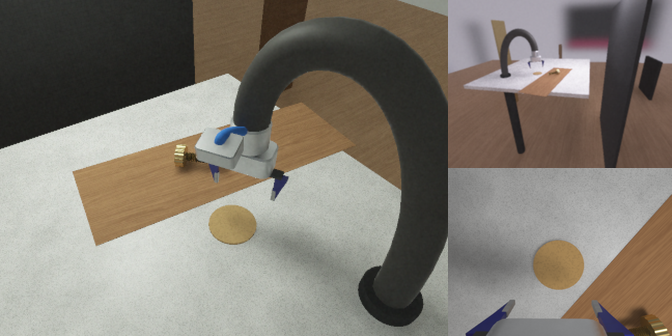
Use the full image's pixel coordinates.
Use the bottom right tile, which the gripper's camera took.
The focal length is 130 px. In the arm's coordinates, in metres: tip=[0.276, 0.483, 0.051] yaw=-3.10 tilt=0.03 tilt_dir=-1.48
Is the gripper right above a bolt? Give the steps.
Bolt: at (650, 327)
Where the gripper would land: (555, 283)
Offset right in the picture ~ 0.155 m
Offset up in the picture ~ -0.062 m
Picture right, in the arm's axes = (cos(yaw), sin(yaw)) = (cos(-3.10), sin(-3.10)) = (-0.999, -0.042)
Picture up, in the arm's axes = (-sin(yaw), cos(yaw)) = (0.042, -0.999)
Move = offset right * picture right + offset up * picture up = 0.155 * (-0.999, -0.042) + (-0.062) * (0.042, -0.999) = (-0.157, 0.055) m
New position = tip + move = (0.276, 0.483) + (-0.157, 0.055) = (0.119, 0.538) m
Length of the move = sqrt((-0.157)**2 + 0.055**2) = 0.166 m
Lined up (within 0.02 m)? 0.166 >= 0.02, so no
